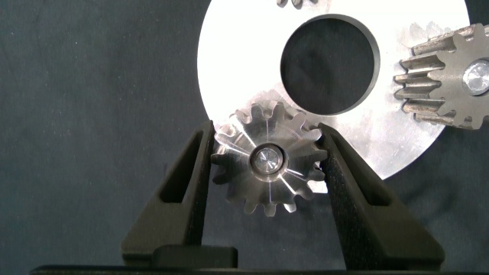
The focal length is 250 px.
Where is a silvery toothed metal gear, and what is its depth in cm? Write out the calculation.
Location: (267, 155)
Edge pixels: (263, 205), (275, 102)
Apparent size = √((275 − 263)² + (205 − 102)²) = 104 px
True size ≈ 4.3 cm
Depth = focal length × true size ÷ apparent size = 250 × 4.3 ÷ 104 = 10.3 cm
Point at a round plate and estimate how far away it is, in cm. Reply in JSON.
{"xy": [250, 26], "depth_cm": 12.6}
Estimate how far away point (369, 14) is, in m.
0.123
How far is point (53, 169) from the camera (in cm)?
15.3
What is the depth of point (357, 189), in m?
0.083
